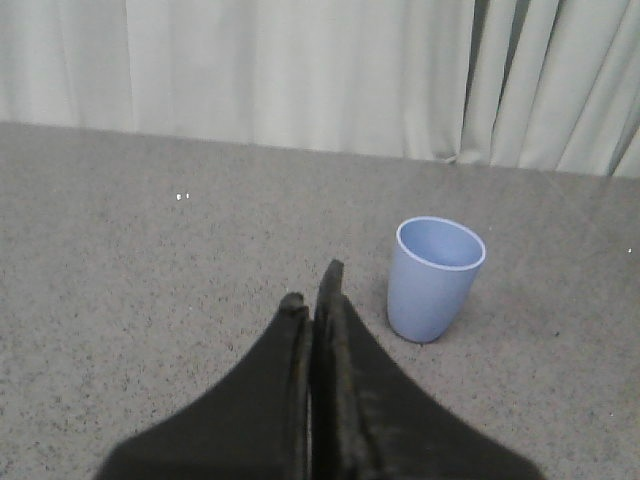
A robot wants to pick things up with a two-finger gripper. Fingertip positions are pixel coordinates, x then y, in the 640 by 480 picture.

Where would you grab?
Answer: [[385, 250], [483, 281]]

